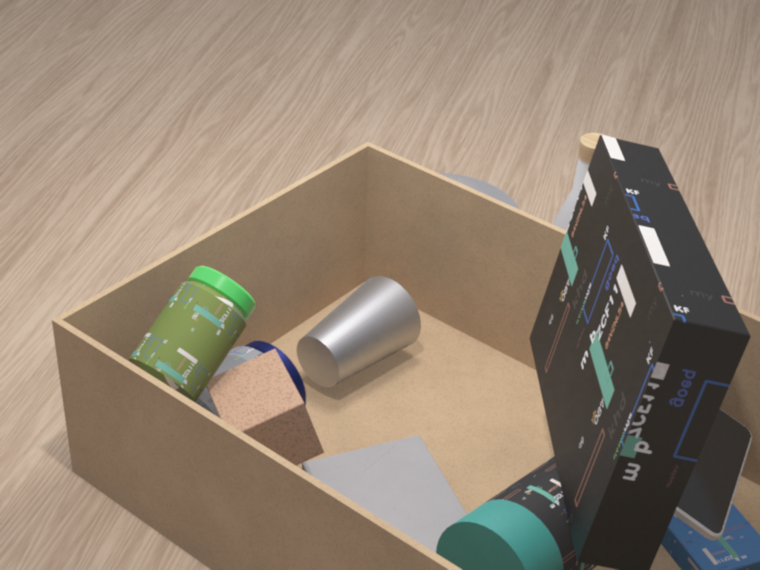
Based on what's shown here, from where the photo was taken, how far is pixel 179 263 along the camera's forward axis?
48.45 inches

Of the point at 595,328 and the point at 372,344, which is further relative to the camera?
the point at 372,344

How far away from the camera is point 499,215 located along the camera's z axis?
1310 mm

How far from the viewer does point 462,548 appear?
1.020 metres

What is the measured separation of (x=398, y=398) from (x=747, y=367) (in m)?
0.330

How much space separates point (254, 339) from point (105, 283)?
0.207 m

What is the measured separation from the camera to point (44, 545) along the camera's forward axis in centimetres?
116.7

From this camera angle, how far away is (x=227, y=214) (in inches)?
62.62

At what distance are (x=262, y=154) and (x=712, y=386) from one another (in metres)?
0.912

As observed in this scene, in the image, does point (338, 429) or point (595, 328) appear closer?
point (595, 328)

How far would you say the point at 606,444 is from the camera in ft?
3.116

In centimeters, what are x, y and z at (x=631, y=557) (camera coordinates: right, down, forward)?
(17.4, 18.8, 95.9)

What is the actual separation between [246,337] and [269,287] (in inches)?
2.11

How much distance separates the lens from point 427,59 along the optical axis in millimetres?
1926

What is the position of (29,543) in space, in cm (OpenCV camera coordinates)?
(-29.5, 21.8, 116.8)

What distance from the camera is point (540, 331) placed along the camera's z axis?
1.193m

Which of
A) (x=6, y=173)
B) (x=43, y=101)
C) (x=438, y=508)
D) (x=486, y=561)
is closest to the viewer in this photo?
(x=486, y=561)

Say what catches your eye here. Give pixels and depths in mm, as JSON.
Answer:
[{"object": "box", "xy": [266, 407], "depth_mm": 1101}]
